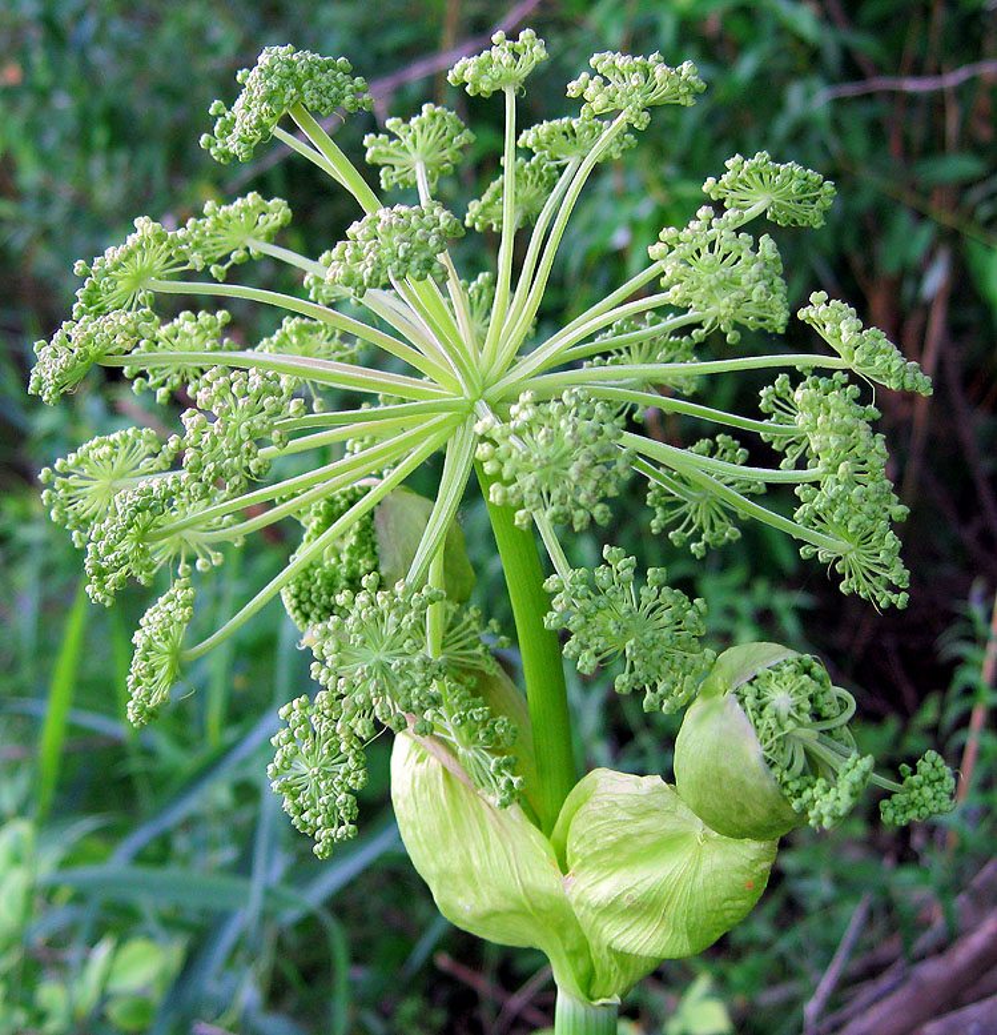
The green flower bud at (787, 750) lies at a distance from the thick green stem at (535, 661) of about 4.9 cm.
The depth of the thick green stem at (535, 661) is 27.5 cm.
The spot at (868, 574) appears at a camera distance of 27.2 cm.
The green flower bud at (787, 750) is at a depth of 25.0 cm.
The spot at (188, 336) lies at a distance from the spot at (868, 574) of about 12.9 cm.
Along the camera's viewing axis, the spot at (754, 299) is 25.6 cm out.
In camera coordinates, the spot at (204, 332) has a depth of 28.2 cm.
